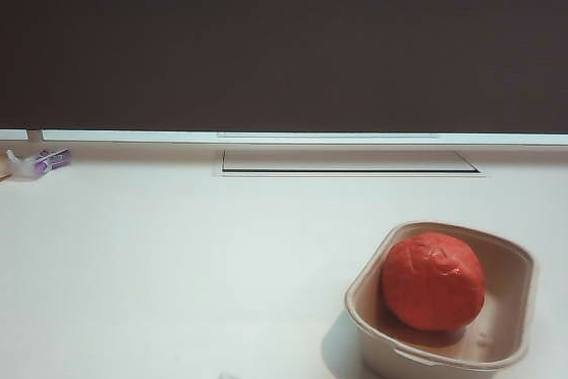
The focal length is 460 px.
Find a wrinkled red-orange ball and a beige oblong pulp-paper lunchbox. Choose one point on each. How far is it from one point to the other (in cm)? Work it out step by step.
Wrinkled red-orange ball: pixel (433, 281), depth ~ 32.4 cm
Beige oblong pulp-paper lunchbox: pixel (446, 367), depth ~ 26.8 cm
Difference across the image ~ 4.7 cm
Depth difference = 32.4 - 26.8 = 5.6 cm
Total distance = sqrt(difference across the image**2 + depth difference**2) = sqrt(4.7**2 + 5.6**2) = 7.3 cm
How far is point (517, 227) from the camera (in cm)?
52.9
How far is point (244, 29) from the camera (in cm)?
69.1
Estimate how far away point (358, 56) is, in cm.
71.4
